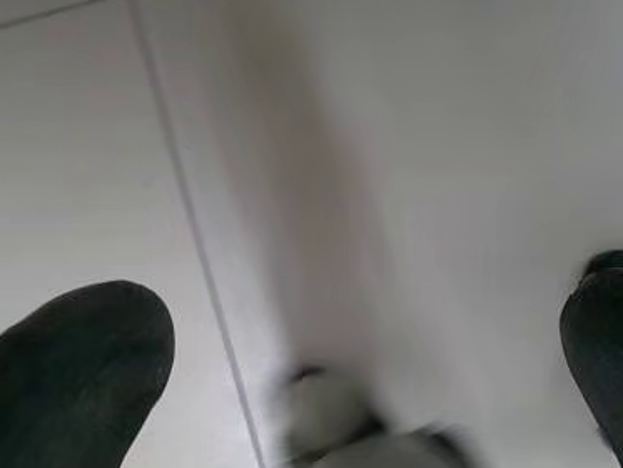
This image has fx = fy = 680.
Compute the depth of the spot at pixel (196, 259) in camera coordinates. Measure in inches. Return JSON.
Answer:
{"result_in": 25.2}
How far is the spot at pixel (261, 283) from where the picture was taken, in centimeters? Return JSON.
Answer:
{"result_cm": 63.9}
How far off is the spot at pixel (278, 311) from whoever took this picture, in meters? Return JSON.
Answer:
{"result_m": 0.637}
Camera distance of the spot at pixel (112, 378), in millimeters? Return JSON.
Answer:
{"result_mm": 81}
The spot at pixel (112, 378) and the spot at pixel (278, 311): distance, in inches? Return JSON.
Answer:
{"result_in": 22.0}
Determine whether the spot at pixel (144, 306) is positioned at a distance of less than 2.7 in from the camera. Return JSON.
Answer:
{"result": false}
